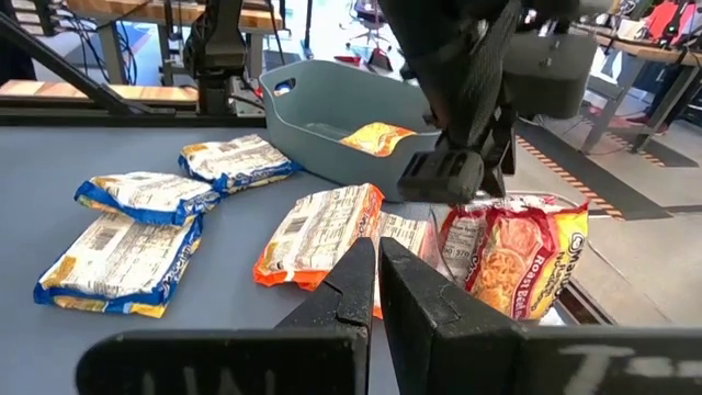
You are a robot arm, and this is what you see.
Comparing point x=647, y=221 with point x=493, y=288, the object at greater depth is point x=647, y=221.
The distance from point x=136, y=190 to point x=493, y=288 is 0.34 meters.
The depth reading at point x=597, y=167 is 2.69 meters.
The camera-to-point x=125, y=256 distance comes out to 0.32 meters.
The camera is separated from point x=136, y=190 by 0.35 meters.
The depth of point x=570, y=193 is 2.30 meters.
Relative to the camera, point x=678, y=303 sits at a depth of 1.62 meters.
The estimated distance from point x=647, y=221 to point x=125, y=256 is 2.75 meters.
